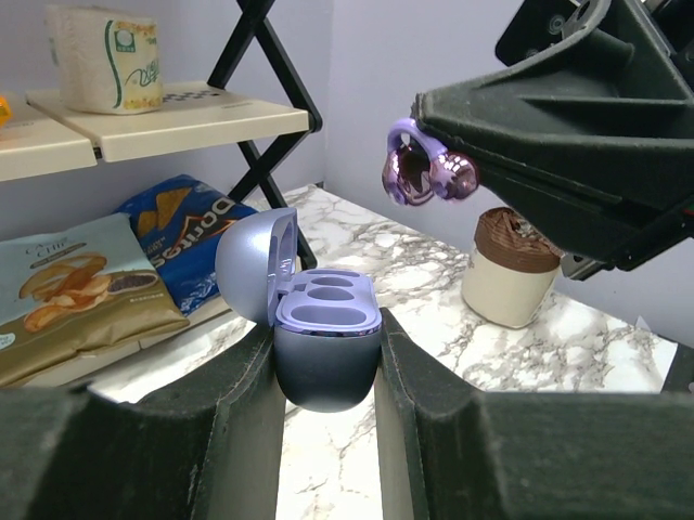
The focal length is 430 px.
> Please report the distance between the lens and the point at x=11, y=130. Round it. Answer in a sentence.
By my estimate, the point at x=11, y=130 is 36 cm from the camera.
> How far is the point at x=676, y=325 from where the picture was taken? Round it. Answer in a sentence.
From the viewpoint of this photo, the point at x=676, y=325 is 58 cm away.
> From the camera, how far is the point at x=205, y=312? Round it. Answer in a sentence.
Along the camera's viewing axis, the point at x=205, y=312 is 50 cm out.
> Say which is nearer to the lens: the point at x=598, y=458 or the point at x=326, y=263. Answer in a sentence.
Between the point at x=598, y=458 and the point at x=326, y=263, the one more in the foreground is the point at x=598, y=458.
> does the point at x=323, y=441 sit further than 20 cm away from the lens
Yep.
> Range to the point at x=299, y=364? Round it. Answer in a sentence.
The depth at the point at x=299, y=364 is 11 cm.
